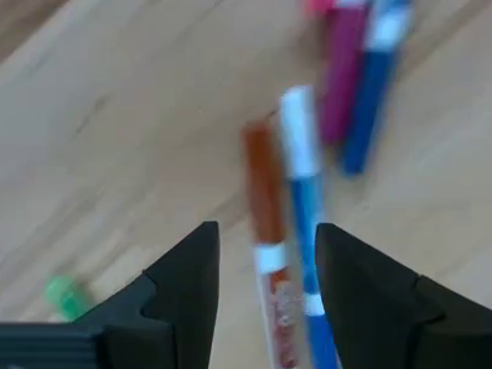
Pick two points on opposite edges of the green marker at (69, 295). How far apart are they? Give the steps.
Actual size ≈ 1.3 cm
Edge pixels: (57, 308), (79, 286)
Size in pixels = √((79 − 57)² + (308 − 286)²) = 31 px
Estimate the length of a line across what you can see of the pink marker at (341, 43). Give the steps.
Actual size ≈ 1.1 cm
Edge pixels: (329, 41), (361, 47)
Size in pixels = √((361 − 329)² + (47 − 41)²) = 33 px
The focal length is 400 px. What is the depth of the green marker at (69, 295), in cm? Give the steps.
Depth = focal length × actual size ÷ size in pixels = 400 × 1.3 ÷ 31 = 16.8 cm
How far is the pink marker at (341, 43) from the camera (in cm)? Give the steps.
Depth = focal length × actual size ÷ size in pixels = 400 × 1.1 ÷ 33 = 13.3 cm
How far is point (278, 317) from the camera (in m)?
0.17
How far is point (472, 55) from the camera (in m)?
0.15
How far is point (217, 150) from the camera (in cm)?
15.0
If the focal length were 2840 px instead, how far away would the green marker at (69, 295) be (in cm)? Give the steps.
Depth = focal length × actual size ÷ size in pixels = 2840 × 1.3 ÷ 31 = 119.1 cm
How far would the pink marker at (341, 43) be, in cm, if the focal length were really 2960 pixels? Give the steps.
Depth = focal length × actual size ÷ size in pixels = 2960 × 1.1 ÷ 33 = 98.7 cm
